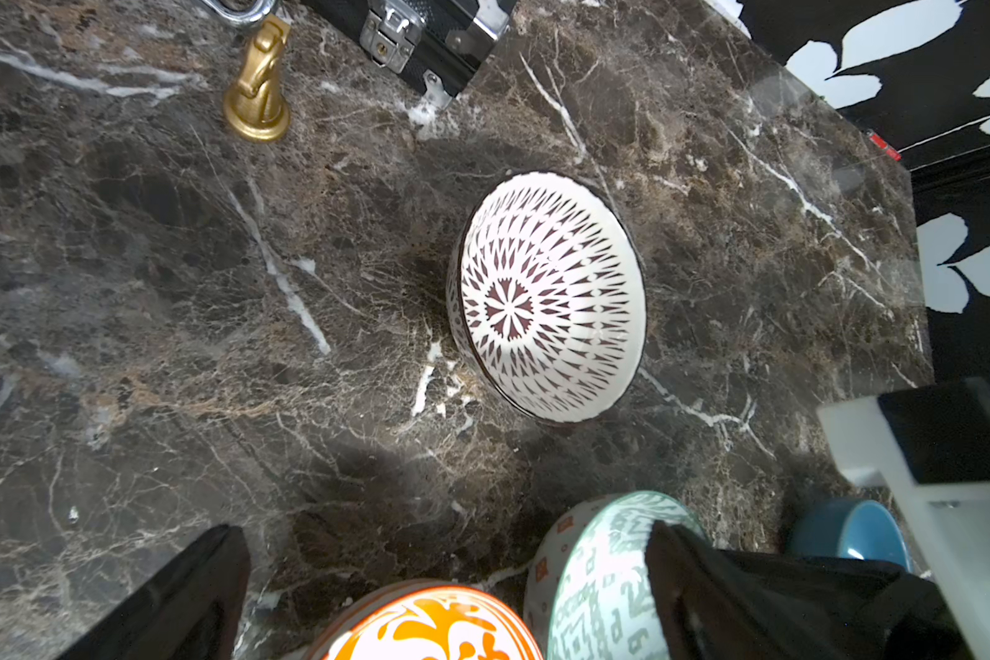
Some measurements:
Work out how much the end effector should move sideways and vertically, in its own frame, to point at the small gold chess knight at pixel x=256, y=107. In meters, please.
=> left by 0.082 m, up by 0.079 m
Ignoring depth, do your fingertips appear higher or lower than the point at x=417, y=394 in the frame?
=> lower
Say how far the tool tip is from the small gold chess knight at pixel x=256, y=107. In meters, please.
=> 0.176 m
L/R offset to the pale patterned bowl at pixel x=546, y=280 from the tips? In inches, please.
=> right by 2.1 in
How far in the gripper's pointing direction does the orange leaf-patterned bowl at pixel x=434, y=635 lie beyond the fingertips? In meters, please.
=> 0.026 m
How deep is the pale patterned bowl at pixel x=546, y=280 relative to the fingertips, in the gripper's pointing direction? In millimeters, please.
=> 146 mm
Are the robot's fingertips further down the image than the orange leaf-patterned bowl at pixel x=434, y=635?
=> no
